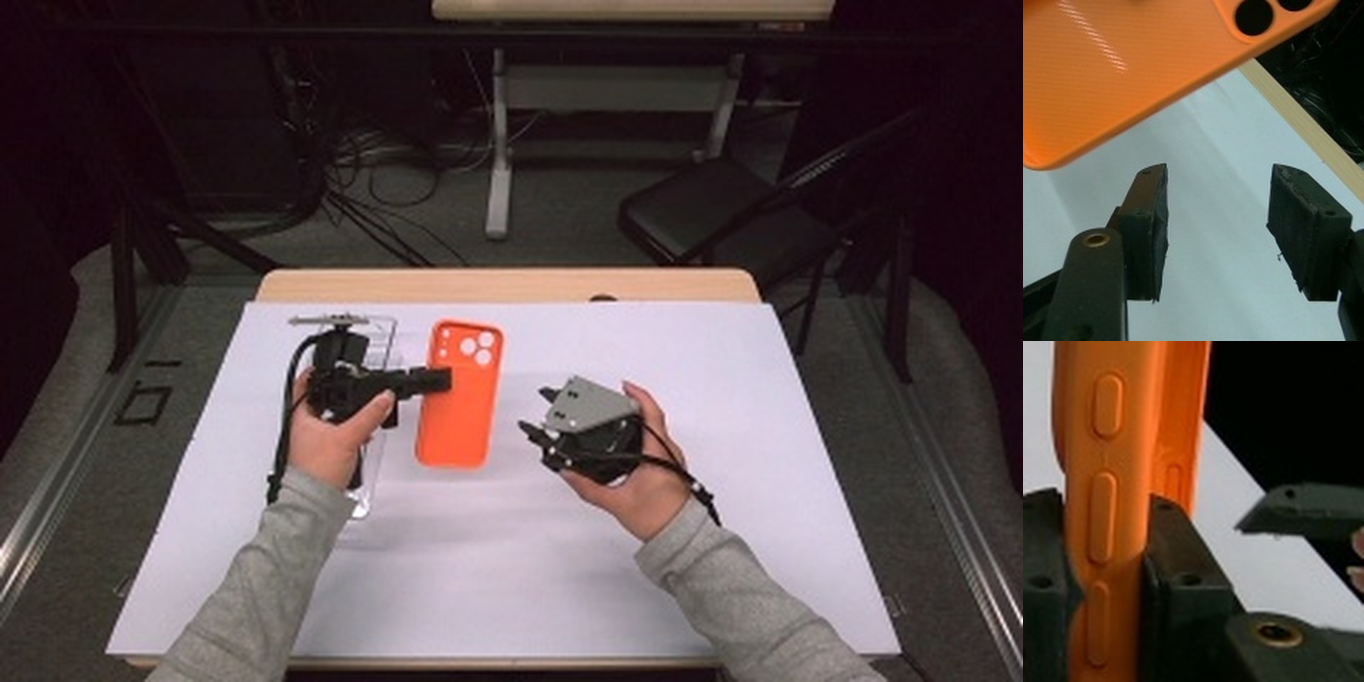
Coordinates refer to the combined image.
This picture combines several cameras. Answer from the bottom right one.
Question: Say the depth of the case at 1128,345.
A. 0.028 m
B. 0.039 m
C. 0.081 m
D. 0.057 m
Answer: C

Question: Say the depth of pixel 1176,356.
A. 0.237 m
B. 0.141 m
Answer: B

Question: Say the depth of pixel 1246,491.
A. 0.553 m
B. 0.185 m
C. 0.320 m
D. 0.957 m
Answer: A

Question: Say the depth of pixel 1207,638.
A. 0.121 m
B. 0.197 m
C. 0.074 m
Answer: C

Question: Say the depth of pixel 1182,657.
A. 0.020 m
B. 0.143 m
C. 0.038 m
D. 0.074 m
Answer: D

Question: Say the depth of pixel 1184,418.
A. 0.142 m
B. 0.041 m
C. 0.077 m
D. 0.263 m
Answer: A

